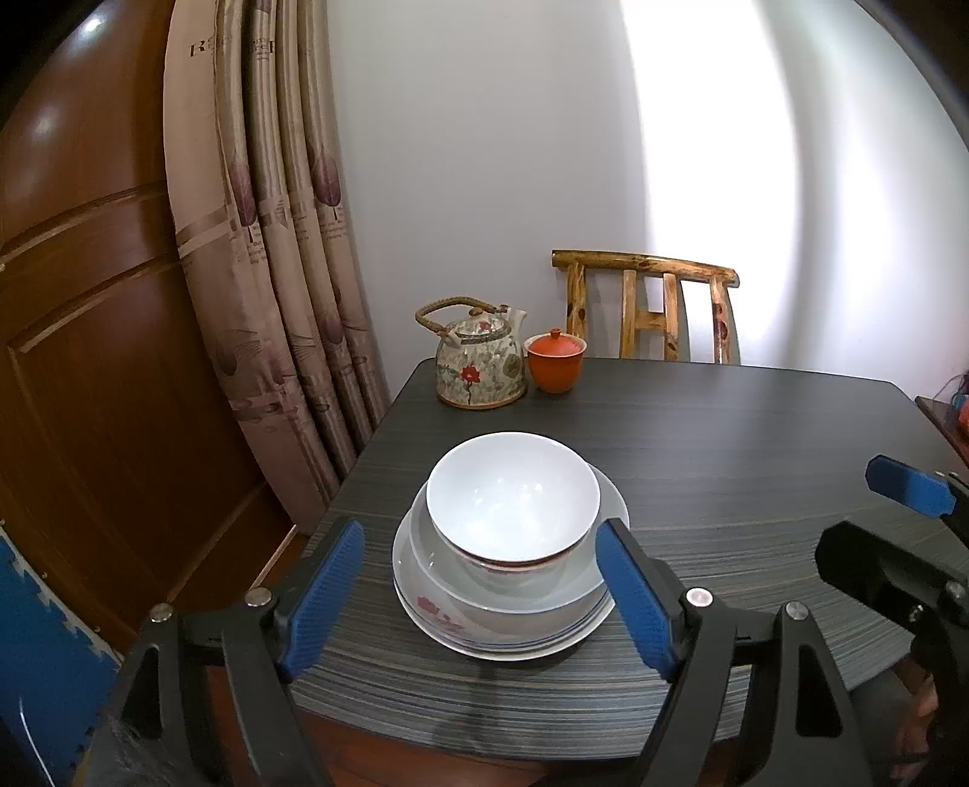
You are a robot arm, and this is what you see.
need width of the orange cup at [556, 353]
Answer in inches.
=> 3.2 in
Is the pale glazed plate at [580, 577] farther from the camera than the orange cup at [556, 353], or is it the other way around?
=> the orange cup
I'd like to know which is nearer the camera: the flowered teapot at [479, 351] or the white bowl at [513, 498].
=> the white bowl
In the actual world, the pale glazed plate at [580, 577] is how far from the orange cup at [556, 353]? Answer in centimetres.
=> 33.4 cm
